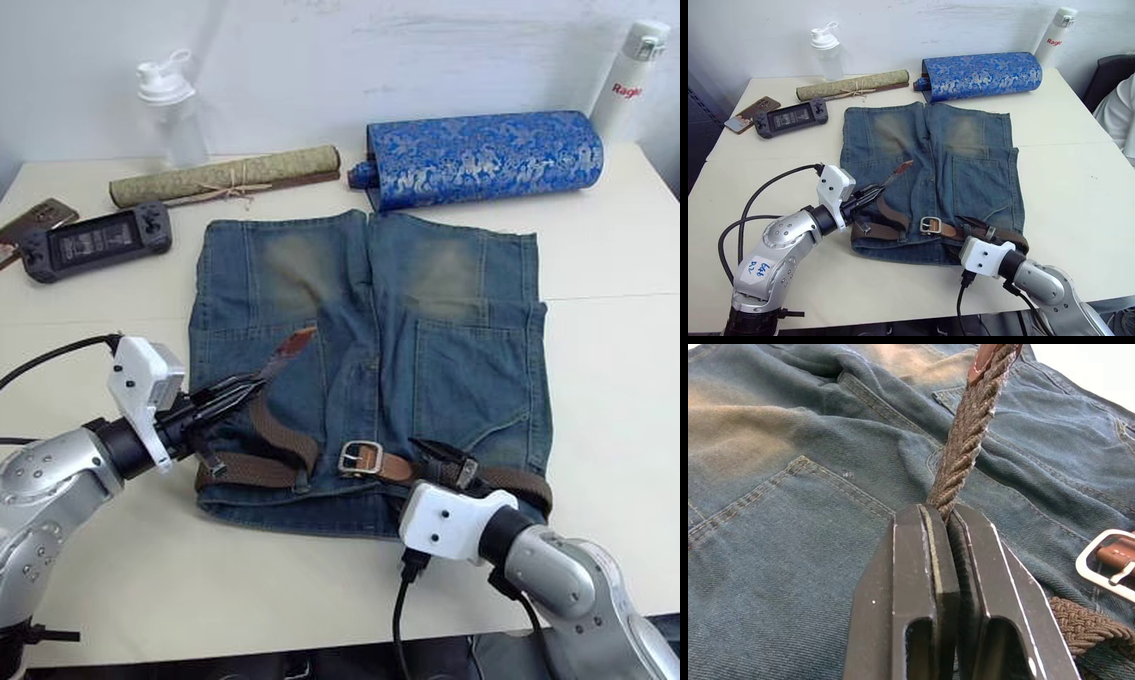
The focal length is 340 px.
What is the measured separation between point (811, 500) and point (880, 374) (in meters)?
0.140

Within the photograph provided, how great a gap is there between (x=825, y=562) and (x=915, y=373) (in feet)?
0.781

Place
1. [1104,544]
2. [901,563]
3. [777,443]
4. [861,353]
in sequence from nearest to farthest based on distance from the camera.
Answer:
1. [901,563]
2. [1104,544]
3. [777,443]
4. [861,353]

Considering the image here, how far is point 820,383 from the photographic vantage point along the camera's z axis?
0.294 meters

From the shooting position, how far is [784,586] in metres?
0.177

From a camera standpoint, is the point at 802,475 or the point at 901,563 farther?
the point at 802,475

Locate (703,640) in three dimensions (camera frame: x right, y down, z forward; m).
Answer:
(-0.095, 0.059, 0.152)

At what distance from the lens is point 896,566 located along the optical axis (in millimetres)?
65

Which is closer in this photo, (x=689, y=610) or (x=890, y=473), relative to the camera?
(x=689, y=610)

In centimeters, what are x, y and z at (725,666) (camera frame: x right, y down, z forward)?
(-8.2, 6.8, 14.5)

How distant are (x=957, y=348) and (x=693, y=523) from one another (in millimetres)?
361

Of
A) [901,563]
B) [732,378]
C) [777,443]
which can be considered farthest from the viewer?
[732,378]

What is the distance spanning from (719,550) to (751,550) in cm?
1.6

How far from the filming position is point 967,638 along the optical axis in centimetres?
6.2

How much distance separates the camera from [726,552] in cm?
18.6

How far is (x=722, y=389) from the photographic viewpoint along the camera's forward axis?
0.287 m

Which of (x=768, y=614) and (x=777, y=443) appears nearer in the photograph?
(x=768, y=614)

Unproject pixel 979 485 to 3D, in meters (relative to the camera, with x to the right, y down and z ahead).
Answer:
(0.047, -0.018, 0.235)

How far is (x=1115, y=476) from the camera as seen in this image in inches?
10.62

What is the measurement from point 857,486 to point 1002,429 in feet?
0.487

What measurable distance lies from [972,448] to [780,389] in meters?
0.257

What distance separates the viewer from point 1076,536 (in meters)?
0.214

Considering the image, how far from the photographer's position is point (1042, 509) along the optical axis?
226mm
